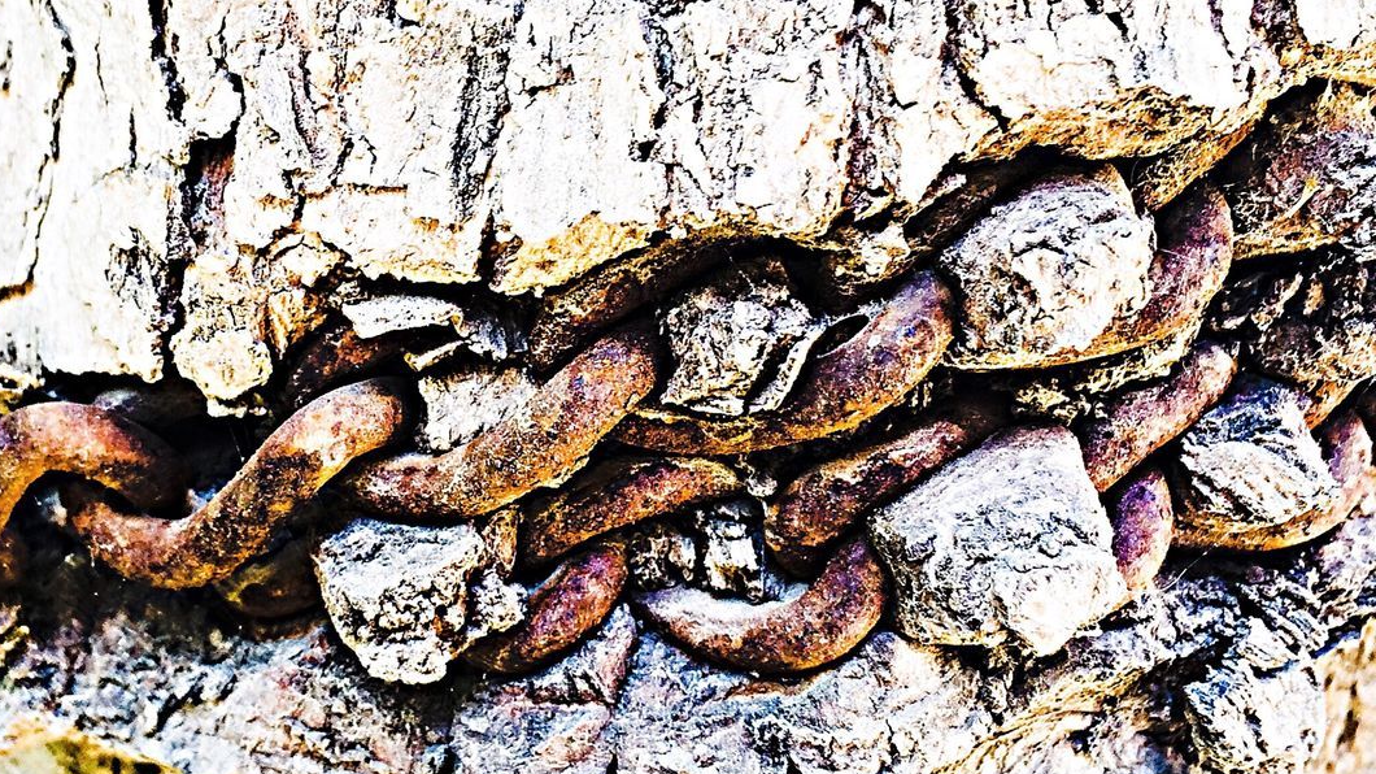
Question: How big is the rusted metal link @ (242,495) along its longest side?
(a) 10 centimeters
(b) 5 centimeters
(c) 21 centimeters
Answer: (b) 5 centimeters

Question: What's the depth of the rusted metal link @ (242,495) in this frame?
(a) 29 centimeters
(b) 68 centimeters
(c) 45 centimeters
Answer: (a) 29 centimeters

